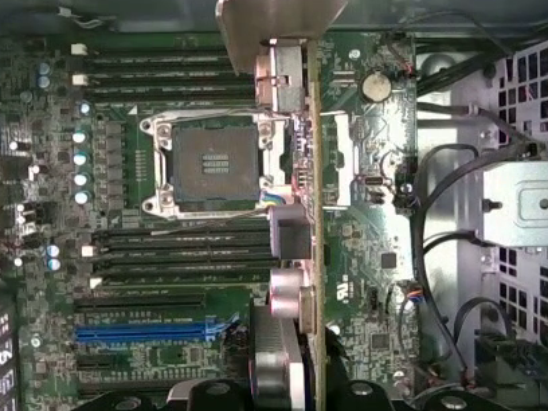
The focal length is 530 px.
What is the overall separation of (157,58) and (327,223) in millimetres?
163

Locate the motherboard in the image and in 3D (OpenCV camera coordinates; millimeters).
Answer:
[165,265], at (-75, 41, 365)

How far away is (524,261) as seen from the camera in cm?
35.9

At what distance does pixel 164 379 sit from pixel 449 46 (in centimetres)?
31.2

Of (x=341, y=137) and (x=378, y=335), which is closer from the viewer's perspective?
(x=341, y=137)

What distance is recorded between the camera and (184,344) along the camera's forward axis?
372 mm

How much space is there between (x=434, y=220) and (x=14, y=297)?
0.992ft

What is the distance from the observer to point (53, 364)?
36.8 centimetres

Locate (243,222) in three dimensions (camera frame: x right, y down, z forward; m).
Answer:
(-0.021, 0.011, 0.367)

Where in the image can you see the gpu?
(293, 199)

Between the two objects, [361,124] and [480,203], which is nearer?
[480,203]

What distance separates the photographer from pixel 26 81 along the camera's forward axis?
35.2 centimetres

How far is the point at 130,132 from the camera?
0.359m

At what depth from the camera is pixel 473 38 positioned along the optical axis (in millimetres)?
379

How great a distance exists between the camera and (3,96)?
0.351 m

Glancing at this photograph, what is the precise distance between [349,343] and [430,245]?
91mm

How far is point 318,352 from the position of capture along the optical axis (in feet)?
0.383

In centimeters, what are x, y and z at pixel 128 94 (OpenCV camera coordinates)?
(-10.0, -7.6, 35.6)

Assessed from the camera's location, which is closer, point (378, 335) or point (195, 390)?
point (195, 390)
